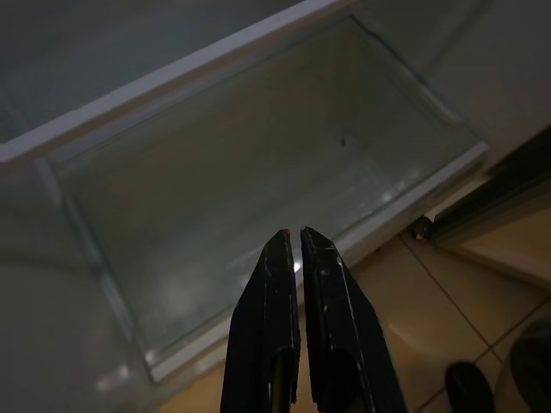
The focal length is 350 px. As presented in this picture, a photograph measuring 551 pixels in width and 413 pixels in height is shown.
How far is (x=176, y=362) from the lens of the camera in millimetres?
312

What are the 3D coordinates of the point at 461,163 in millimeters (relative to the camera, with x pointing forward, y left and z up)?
(388, -211, 50)

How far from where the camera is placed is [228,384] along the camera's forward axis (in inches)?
2.46

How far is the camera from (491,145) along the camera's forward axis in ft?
1.387

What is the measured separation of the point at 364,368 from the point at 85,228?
383mm

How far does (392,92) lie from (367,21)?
10.6 centimetres

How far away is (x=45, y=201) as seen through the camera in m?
0.335

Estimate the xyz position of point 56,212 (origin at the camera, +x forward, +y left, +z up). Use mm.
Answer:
(343, 221, -4)

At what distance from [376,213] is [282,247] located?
0.281 m

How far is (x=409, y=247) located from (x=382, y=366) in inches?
24.98

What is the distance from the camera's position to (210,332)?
1.042 ft

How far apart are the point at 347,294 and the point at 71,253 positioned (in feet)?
1.076

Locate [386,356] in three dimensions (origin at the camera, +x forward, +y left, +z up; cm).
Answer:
(6.5, -2.1, -2.8)

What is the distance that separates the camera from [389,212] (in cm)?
35.2

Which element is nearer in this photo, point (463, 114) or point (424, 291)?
point (463, 114)

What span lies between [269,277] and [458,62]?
43.6cm

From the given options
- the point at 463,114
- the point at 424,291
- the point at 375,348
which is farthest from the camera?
the point at 424,291

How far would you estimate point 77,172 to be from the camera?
0.396 metres

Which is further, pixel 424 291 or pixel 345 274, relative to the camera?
pixel 424 291

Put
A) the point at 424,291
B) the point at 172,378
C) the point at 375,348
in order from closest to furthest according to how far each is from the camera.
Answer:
the point at 375,348 → the point at 172,378 → the point at 424,291

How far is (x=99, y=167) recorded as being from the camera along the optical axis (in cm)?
41.1

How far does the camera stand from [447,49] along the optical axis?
1.341 feet
